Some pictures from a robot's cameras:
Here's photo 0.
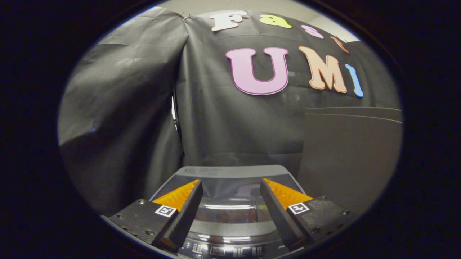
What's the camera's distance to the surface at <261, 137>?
Roughly 49.2 centimeters
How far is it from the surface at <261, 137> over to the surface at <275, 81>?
Roughly 28.9 centimeters
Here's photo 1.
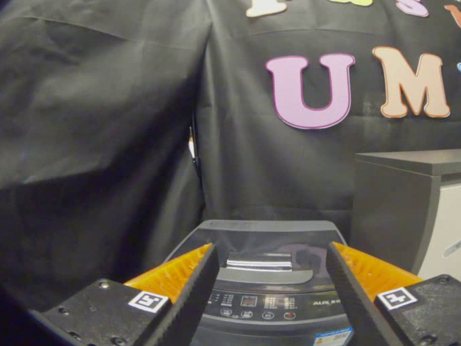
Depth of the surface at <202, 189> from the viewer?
Roughly 71.7 centimeters
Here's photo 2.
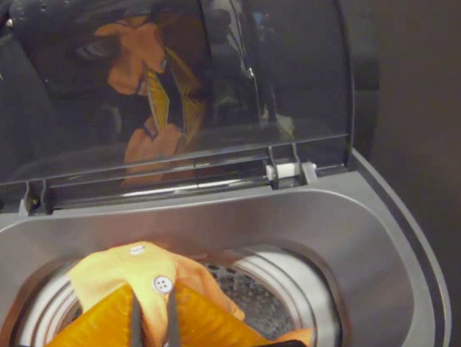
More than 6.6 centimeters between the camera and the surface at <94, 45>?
Yes
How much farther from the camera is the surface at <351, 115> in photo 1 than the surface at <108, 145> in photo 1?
Roughly 18.0 centimeters
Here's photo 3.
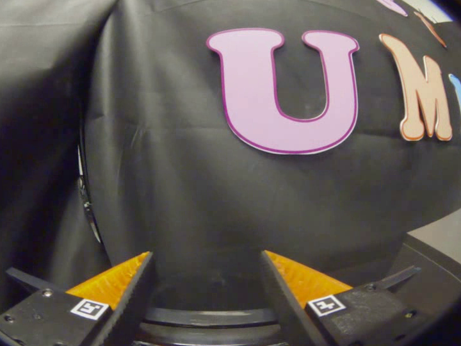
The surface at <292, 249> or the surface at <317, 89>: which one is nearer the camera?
The surface at <317, 89>
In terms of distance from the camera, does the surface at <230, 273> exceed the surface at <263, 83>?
Yes
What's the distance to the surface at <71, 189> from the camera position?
Roughly 28.4 centimeters
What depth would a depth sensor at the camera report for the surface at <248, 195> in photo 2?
Roughly 19.0 centimeters
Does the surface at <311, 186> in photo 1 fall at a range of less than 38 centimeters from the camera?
No
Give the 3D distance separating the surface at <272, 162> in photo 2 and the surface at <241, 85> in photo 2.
Roughly 7.2 centimeters
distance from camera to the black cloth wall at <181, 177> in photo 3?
Roughly 34.9 centimeters
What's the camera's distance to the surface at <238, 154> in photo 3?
Roughly 34.9 centimeters
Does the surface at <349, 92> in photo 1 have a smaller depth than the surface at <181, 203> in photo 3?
No
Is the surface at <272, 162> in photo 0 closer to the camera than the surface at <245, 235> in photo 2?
No
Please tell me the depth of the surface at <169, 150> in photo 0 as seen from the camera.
Roughly 42.0 centimeters
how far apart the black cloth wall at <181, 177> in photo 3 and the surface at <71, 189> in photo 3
Roughly 20.0 centimeters
